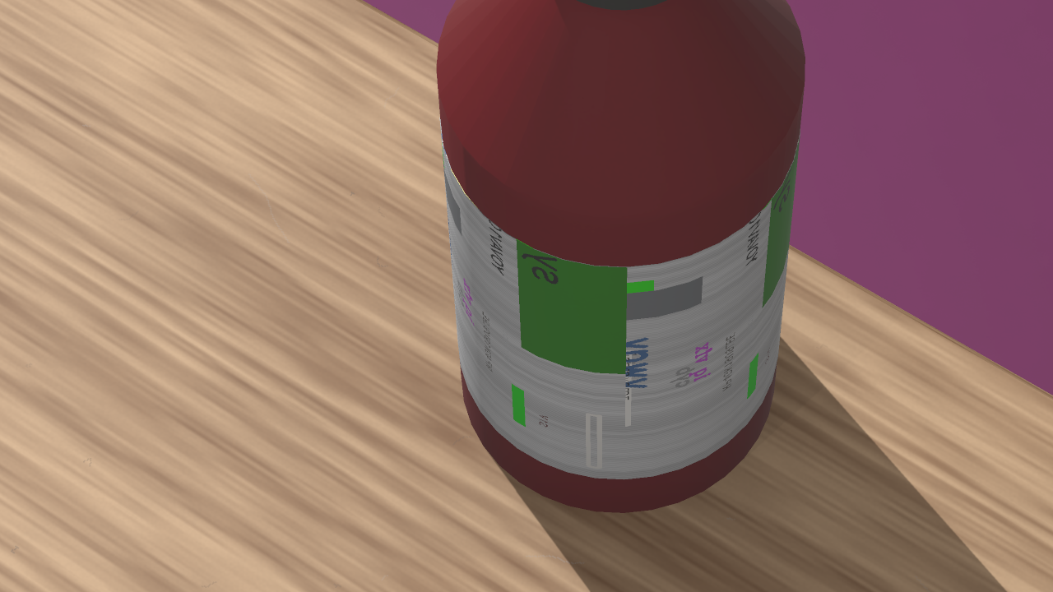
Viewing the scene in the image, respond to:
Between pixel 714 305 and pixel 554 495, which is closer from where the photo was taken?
pixel 714 305

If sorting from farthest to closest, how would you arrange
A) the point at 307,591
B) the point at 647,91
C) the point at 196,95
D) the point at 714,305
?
1. the point at 196,95
2. the point at 307,591
3. the point at 714,305
4. the point at 647,91

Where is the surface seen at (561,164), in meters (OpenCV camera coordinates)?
(0.006, -0.023, 0.526)

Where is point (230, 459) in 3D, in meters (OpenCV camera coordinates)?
(-0.061, 0.034, 0.633)

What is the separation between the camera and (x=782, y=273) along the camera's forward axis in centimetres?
58.7

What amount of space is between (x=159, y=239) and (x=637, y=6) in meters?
0.187

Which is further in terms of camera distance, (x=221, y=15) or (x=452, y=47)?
(x=221, y=15)

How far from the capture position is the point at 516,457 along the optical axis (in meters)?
0.620

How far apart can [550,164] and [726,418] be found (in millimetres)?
99

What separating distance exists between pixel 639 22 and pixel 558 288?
6.2 cm

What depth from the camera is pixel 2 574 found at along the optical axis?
0.621m

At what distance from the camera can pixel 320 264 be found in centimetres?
65.7

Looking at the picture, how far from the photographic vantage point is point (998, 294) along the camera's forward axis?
4.929ft

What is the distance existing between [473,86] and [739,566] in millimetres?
135

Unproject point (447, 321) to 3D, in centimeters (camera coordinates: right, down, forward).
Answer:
(-1.7, 0.5, 64.9)

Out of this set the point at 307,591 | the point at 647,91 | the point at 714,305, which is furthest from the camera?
the point at 307,591

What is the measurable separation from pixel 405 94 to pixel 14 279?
95 mm

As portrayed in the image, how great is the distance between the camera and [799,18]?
62.62 inches

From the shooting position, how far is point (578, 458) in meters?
0.607

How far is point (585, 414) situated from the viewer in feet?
1.937

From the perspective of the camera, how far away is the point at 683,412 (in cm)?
59.3

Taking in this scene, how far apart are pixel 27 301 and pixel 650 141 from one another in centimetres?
18.6

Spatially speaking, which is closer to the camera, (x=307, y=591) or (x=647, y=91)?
(x=647, y=91)
